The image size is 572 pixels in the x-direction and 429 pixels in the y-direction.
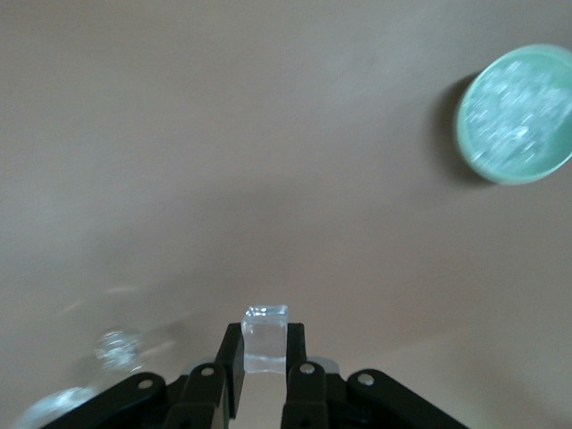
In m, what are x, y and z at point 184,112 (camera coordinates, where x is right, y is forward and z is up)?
(-0.125, 0.418, 0.126)

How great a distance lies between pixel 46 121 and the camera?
42.3 centimetres

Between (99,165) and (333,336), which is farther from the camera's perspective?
(333,336)

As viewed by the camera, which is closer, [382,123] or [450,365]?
[382,123]

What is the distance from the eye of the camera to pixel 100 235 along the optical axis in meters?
0.454

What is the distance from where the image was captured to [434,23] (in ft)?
1.275

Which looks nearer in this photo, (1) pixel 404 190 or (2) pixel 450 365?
(1) pixel 404 190

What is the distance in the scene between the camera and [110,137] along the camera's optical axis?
426mm

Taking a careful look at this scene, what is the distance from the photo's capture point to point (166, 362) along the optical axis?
494mm

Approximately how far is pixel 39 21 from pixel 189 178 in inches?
9.68

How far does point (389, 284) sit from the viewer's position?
0.459 metres

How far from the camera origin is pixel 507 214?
0.433 m

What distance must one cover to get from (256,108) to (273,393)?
1.304ft

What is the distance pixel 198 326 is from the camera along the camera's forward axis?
1.574 feet

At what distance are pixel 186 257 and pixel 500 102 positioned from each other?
418 mm

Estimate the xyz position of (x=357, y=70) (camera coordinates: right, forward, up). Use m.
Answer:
(0.081, 0.402, 0.170)

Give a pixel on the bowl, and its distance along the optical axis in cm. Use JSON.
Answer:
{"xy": [517, 114], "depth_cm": 37.5}

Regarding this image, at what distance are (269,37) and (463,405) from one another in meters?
0.562
